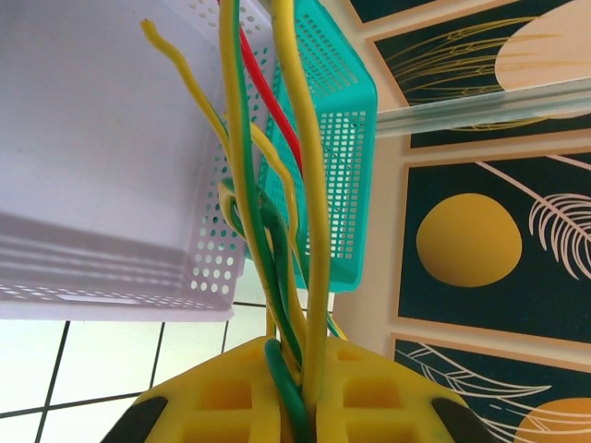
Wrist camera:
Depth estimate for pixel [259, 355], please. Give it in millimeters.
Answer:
About 80 millimeters.
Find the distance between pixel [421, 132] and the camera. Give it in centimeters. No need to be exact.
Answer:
About 77 centimeters.
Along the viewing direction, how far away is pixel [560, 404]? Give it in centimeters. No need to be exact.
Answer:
About 54 centimeters.
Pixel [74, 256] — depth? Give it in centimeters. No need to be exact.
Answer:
About 32 centimeters.
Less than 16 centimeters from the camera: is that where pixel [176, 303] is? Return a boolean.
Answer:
False
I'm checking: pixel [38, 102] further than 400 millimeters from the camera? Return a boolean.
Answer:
False
